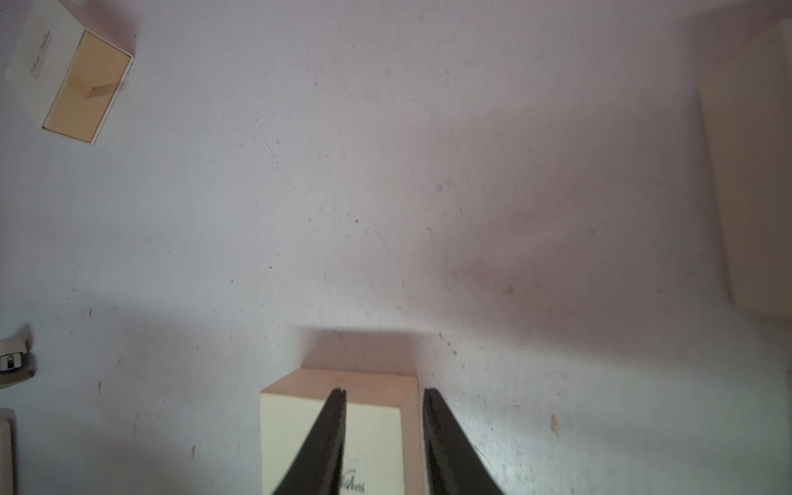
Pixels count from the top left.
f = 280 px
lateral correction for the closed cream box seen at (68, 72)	Left
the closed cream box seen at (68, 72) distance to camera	23.1 cm
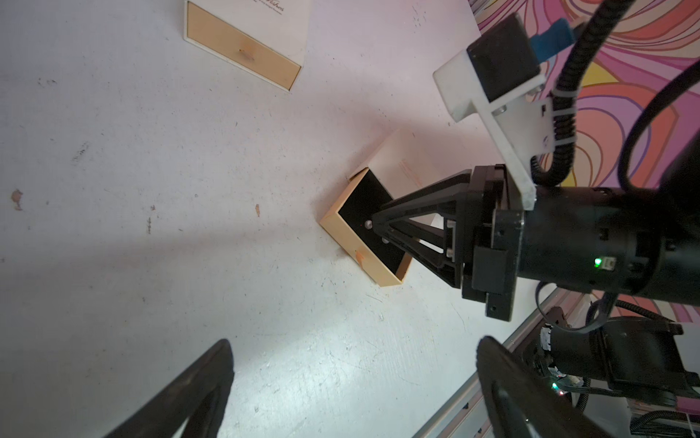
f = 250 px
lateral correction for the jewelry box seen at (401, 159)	Right
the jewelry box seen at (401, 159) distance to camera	27.0 cm
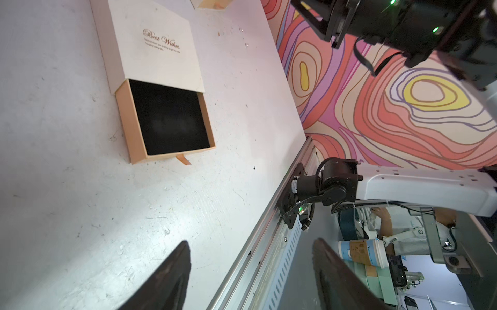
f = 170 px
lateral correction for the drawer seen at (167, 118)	Left
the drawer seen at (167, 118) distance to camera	18.3 cm
